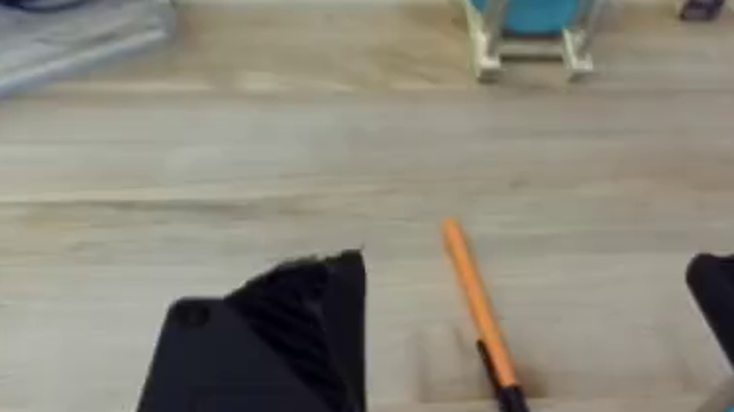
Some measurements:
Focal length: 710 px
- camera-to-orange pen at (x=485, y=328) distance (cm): 41
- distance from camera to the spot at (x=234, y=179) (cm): 47
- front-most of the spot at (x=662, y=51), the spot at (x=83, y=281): spot at (x=83, y=281)
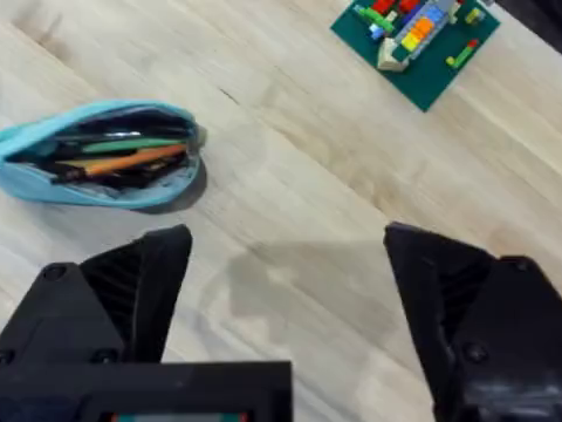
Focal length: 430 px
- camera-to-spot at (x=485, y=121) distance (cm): 54
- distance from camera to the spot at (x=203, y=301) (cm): 51
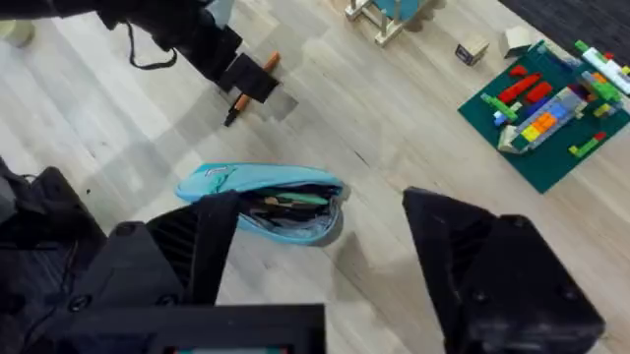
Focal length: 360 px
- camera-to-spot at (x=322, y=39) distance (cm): 58
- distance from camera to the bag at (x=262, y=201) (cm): 48
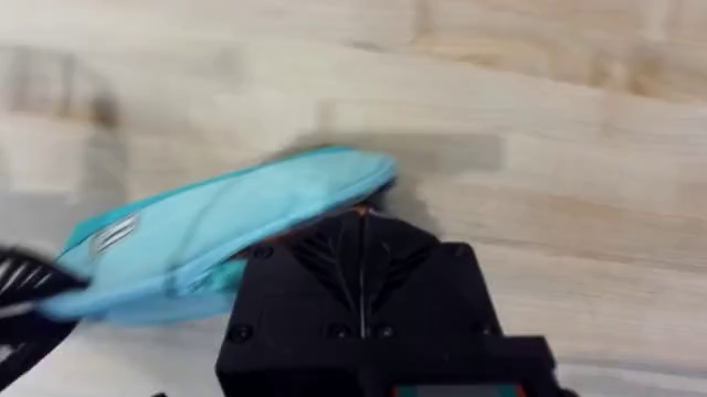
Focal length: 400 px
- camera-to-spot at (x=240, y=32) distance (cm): 30
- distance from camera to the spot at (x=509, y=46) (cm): 32
